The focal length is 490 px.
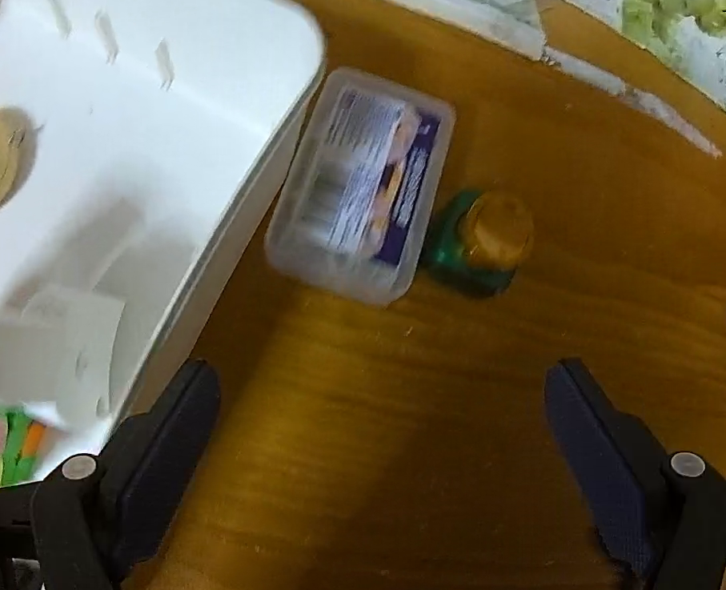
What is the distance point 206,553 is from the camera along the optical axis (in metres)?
0.190

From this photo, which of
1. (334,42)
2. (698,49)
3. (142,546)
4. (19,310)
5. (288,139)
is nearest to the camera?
(142,546)

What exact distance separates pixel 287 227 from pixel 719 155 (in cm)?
30.3

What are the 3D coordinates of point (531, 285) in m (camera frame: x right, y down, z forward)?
(0.082, -0.004, 0.232)

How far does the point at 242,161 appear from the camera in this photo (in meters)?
0.213

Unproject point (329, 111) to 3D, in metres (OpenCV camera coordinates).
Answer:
(-0.014, -0.074, 0.189)

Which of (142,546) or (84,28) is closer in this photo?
(142,546)

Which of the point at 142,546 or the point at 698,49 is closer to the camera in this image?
the point at 142,546

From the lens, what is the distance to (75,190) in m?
0.198

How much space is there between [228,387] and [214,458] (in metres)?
0.032

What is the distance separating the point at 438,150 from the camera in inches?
7.70

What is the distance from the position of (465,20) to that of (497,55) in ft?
0.092

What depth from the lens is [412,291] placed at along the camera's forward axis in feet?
0.724

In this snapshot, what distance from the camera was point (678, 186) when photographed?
259 mm

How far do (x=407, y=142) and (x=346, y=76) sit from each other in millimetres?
39

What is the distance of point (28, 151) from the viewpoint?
0.195 metres

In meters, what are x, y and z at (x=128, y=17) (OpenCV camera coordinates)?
(-0.105, -0.118, 0.173)

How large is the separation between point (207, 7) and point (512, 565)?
0.917 feet

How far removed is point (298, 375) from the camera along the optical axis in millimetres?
208

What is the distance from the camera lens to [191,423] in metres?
0.099

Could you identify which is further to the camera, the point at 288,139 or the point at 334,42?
the point at 334,42

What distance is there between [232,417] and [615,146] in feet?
0.825

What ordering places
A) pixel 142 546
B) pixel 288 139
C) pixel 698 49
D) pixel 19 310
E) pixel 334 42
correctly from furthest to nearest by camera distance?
pixel 698 49
pixel 334 42
pixel 19 310
pixel 288 139
pixel 142 546
